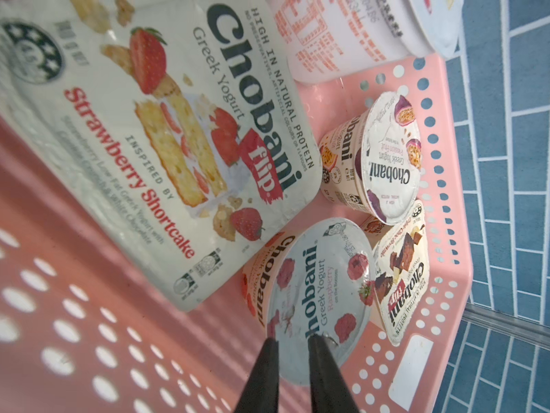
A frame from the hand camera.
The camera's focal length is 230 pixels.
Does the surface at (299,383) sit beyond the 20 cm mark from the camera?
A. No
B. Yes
A.

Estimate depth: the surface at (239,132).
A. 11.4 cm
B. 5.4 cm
A.

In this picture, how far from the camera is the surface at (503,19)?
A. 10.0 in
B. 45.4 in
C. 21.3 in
A.

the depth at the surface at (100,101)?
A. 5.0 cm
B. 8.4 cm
B.

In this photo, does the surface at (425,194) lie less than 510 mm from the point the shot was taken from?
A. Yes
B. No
A.

